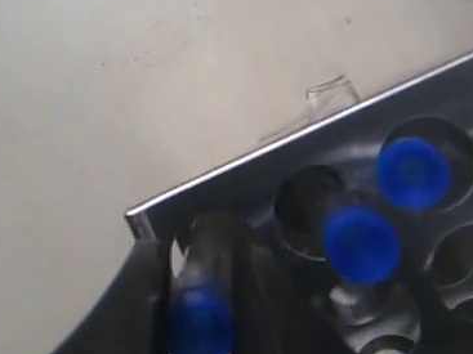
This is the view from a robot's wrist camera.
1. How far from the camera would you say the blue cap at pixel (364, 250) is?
Approx. 10.9cm
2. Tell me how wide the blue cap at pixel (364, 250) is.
Approx. 1.4cm
